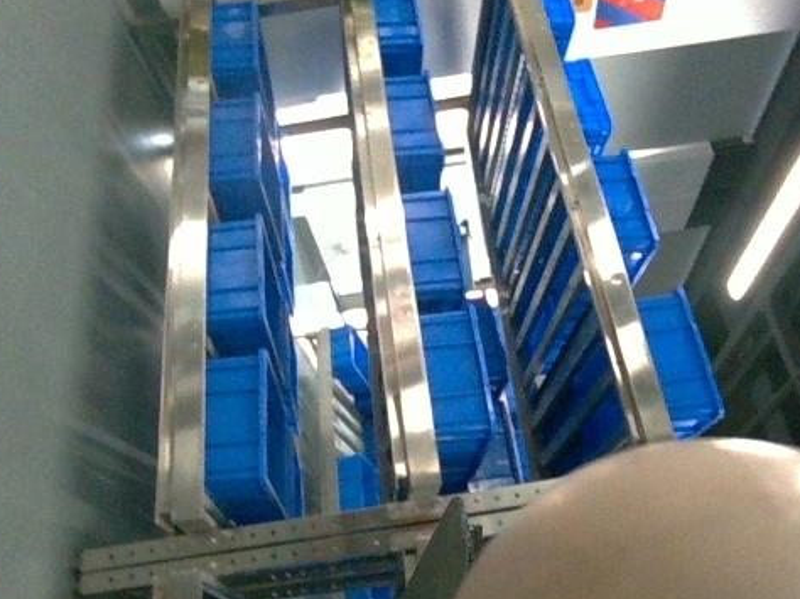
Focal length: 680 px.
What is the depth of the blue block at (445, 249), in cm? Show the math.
Real span ≈ 14.8 cm
Edge pixels: (411, 255), (465, 247)
Span in pixels = √((465 - 411)² + (255 - 247)²) = 55 px
Distance from the camera = focal length · real span / span in pixels = 680 · 14.8 / 55 = 183.0 cm
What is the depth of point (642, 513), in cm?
8.3
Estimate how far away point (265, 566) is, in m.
1.625
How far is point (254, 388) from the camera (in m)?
1.729
